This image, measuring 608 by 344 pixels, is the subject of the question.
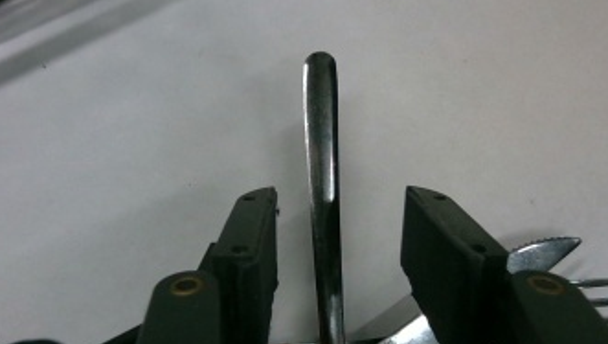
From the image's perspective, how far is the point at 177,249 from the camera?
12.0 cm

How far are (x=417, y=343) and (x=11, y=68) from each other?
15.3 centimetres

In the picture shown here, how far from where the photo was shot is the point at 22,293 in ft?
0.366

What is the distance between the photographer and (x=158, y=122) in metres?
0.130

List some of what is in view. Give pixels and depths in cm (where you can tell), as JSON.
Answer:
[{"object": "slim shiny metal handle", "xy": [324, 183], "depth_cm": 11.4}, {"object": "steel fork", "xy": [603, 302]}]

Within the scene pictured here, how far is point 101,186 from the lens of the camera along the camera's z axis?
0.122 metres

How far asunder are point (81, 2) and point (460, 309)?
148mm

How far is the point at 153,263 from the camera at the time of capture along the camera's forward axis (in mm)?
118

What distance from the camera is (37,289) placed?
112mm

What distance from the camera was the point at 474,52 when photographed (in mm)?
151

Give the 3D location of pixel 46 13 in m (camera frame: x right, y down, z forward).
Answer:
(-0.085, -0.052, 0.135)

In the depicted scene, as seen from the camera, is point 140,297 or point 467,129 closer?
point 140,297

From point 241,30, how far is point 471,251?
109mm

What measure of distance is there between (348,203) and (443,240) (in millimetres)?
54

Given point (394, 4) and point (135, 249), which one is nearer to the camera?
point (135, 249)

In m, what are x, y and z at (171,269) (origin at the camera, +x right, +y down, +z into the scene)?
(-0.039, 0.029, 0.118)

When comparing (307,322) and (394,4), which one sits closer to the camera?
(307,322)

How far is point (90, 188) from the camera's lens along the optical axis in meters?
0.122
